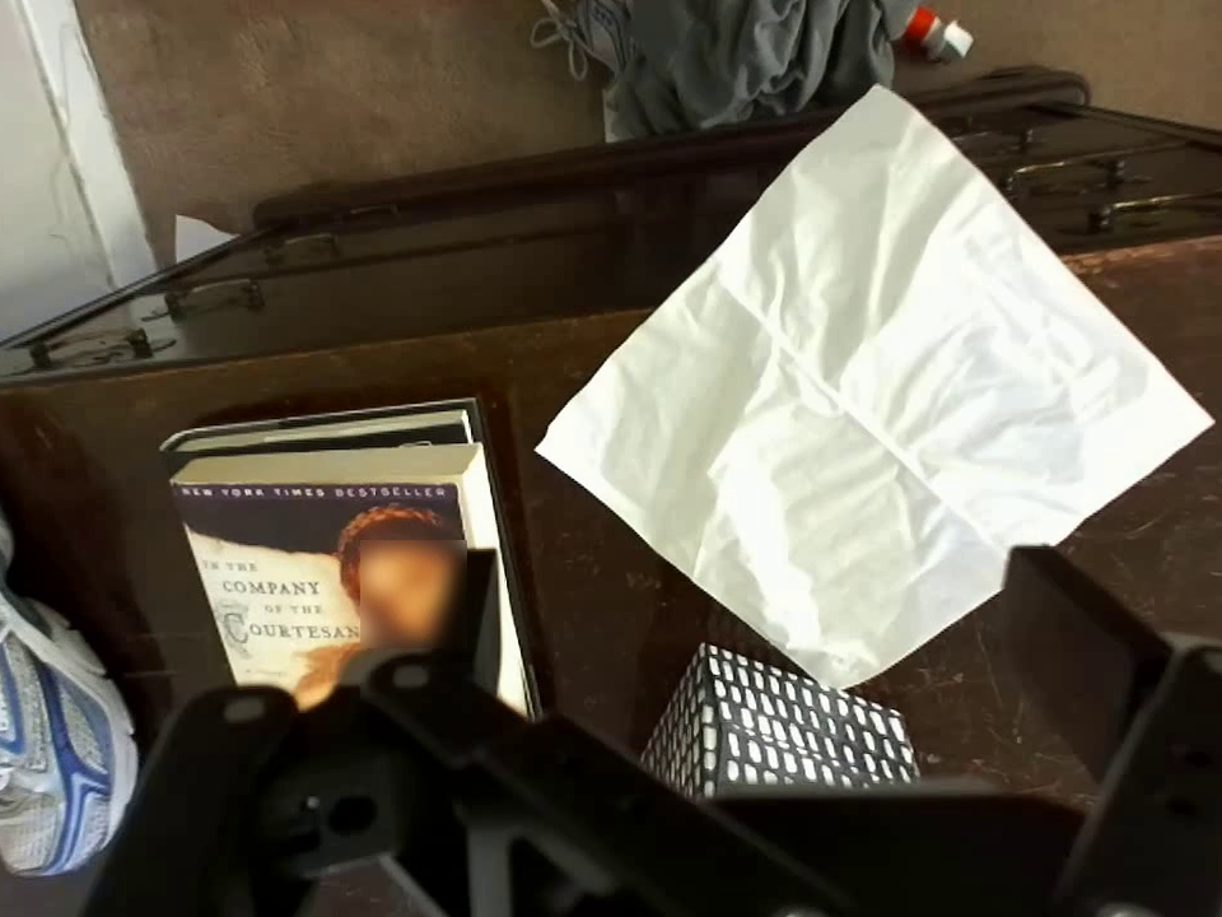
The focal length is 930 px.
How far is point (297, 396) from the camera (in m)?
0.44
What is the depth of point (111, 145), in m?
1.16
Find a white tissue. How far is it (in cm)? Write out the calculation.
Location: (882, 403)
Edge pixels: (705, 589), (1046, 247)
Size in pixels = sqrt((1046 - 705)^2 + (589 - 247)^2) = 483 px
Actual size ≈ 20.3 cm
Distance from the camera = focal length * actual size / size in pixels = 930 * 20.3 / 483 = 39.1 cm
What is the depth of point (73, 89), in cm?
111.3
